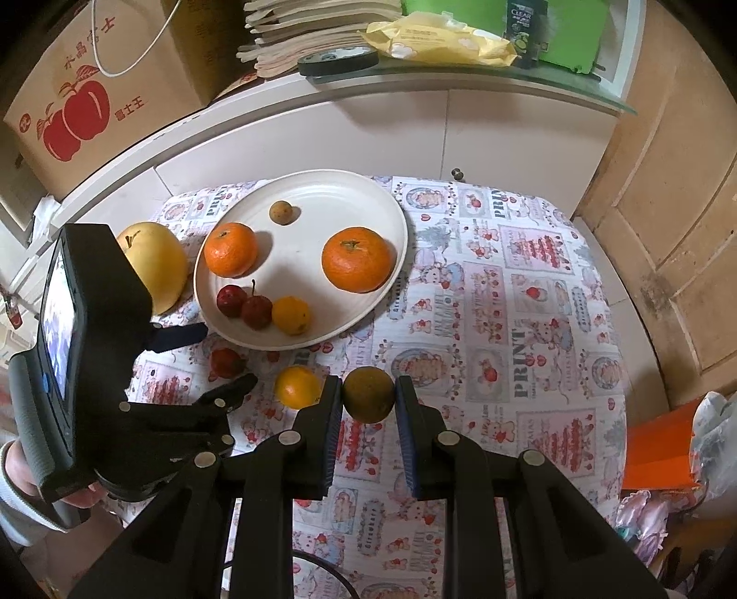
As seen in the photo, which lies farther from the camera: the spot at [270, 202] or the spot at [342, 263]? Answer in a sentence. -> I'd go with the spot at [270, 202].
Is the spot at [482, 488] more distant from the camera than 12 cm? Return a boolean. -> False
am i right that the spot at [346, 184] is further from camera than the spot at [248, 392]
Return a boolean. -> True
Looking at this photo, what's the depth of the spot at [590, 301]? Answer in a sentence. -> I'd say 19.7 cm.
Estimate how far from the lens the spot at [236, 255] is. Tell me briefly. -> Estimated at 21.9 cm.
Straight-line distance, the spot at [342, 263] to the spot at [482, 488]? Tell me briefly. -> 16.7 cm
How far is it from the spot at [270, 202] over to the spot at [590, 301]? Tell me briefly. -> Looks like 33.3 cm.
